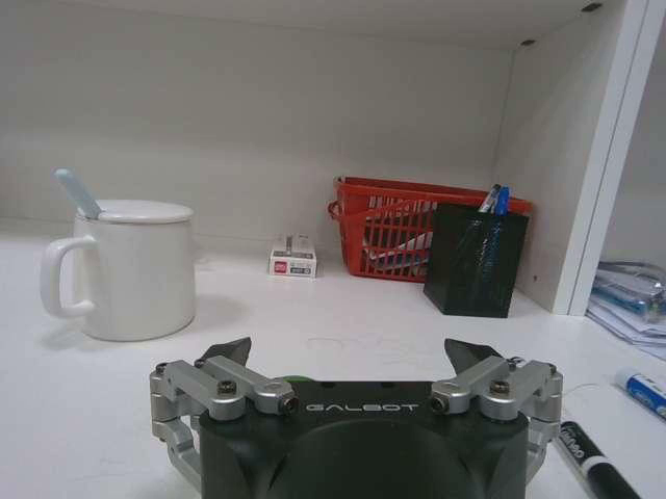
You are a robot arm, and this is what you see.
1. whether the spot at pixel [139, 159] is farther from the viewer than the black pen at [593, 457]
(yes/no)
yes
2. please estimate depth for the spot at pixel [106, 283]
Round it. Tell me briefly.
29 centimetres from the camera.
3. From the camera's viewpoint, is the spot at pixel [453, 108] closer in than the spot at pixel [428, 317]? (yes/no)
no
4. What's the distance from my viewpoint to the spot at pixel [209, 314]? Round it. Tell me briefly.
I'd estimate 36 centimetres.
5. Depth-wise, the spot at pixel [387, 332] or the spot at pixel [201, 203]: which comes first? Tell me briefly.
The spot at pixel [387, 332] is in front.
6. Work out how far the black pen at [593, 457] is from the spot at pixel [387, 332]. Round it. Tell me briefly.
18 centimetres
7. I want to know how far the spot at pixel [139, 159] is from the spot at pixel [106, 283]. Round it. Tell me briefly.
Around 41 centimetres, point to point.
